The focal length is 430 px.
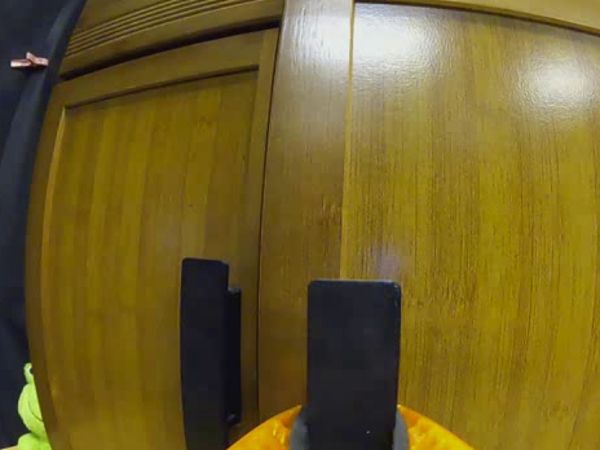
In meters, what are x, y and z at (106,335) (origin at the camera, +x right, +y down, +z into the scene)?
(-0.155, 0.098, 0.293)

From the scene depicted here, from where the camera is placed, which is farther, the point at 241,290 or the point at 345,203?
the point at 241,290

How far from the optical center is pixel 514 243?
0.156 metres

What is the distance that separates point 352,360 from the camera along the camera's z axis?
112 millimetres

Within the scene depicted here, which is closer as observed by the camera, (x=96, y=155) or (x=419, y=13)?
(x=419, y=13)

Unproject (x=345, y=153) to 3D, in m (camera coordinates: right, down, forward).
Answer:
(0.018, -0.033, 0.164)

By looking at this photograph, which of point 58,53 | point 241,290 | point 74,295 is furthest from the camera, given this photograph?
point 58,53

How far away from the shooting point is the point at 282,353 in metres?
0.162

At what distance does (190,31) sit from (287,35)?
156mm

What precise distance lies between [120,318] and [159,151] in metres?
0.144

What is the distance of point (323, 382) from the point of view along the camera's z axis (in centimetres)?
11.2

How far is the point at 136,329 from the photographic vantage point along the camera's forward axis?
11.16 inches

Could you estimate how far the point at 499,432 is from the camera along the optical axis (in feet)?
0.487

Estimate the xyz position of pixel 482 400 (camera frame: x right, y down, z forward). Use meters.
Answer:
(0.077, 0.087, 0.152)

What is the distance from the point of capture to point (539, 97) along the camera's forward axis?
15.6cm

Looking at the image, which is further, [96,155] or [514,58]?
[96,155]

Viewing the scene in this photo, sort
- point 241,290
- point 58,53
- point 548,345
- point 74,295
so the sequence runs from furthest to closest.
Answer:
point 58,53, point 74,295, point 241,290, point 548,345

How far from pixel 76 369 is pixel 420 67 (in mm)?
360

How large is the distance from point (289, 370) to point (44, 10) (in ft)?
4.114

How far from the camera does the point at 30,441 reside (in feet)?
1.420

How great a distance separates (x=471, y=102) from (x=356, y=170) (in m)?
0.061

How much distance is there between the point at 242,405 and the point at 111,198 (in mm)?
197

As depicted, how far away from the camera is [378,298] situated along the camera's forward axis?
115 millimetres
